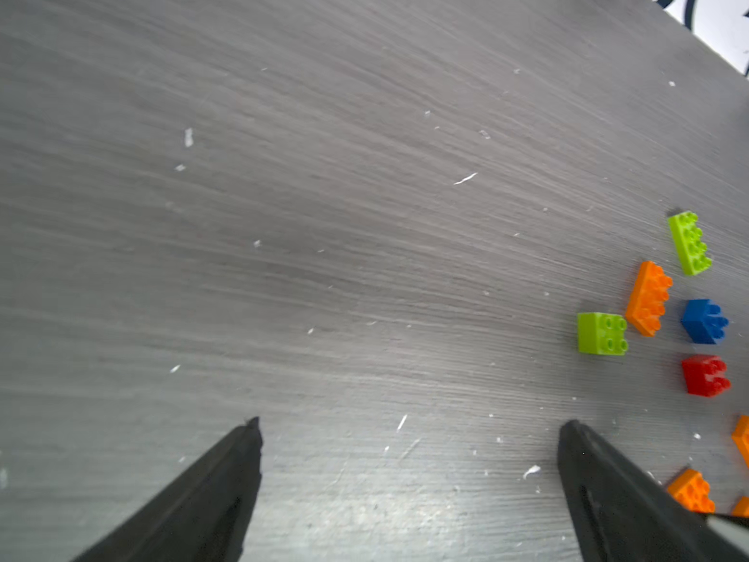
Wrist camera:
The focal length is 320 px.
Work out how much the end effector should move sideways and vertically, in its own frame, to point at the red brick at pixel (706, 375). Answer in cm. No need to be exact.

Right by 30 cm / down by 15 cm.

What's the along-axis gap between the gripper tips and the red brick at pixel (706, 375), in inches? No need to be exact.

About 7 in.

